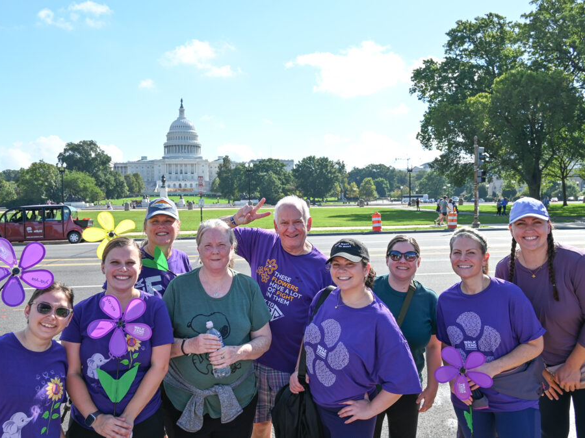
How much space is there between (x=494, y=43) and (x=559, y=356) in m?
47.1

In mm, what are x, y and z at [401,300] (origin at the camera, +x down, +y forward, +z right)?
(524, 2933, 694)

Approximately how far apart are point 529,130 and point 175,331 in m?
39.7

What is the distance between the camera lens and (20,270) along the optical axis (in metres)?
2.36

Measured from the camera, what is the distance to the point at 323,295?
8.78 feet

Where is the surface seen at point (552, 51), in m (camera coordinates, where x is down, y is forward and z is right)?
(-12.90, 35.72, 19.96)

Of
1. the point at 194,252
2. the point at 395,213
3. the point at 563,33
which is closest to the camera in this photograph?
the point at 194,252

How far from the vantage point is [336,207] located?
66312 millimetres

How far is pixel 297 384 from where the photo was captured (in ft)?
8.43

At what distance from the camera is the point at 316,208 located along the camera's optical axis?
60.9 m

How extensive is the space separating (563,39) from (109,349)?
4127 cm

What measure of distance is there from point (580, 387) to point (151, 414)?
258 cm

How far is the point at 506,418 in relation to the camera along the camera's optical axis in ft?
8.41

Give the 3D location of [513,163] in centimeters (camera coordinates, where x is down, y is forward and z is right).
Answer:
(-449, 3721, 1777)

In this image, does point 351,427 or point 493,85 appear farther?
point 493,85

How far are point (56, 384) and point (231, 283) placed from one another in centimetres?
107

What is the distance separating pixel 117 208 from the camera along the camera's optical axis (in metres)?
70.9

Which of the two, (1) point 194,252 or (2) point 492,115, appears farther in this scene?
(2) point 492,115

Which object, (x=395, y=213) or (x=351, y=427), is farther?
(x=395, y=213)

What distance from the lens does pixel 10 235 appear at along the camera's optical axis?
18.9m

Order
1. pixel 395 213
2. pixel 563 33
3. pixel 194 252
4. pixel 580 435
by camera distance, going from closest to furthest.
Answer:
pixel 580 435
pixel 194 252
pixel 563 33
pixel 395 213

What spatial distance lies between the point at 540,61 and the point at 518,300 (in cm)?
4148

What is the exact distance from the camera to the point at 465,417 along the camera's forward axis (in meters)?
2.69
